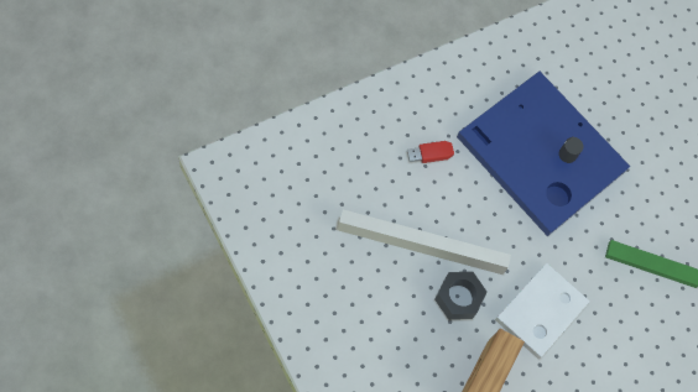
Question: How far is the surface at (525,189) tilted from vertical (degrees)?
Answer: 90°

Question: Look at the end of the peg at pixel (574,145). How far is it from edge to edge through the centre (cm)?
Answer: 2 cm

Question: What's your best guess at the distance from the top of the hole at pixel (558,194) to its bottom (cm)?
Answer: 1 cm

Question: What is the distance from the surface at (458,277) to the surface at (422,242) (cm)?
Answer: 4 cm

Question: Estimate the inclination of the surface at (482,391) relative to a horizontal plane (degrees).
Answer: 0°

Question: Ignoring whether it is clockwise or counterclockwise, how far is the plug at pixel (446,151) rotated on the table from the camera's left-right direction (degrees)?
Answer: 11°

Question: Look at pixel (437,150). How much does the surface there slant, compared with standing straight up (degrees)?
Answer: 89°

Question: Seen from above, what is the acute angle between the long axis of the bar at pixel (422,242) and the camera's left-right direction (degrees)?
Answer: 15°

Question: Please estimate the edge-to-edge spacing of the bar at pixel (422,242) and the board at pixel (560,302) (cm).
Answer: 2 cm

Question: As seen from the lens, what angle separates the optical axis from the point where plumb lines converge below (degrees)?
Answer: 22°

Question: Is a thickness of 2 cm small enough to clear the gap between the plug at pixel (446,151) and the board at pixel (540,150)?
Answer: nope

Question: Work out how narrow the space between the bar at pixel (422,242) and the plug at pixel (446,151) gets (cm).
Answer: 7 cm

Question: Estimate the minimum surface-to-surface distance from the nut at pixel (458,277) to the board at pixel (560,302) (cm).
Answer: 2 cm

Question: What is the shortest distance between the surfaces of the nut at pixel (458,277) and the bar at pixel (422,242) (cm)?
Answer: 1 cm

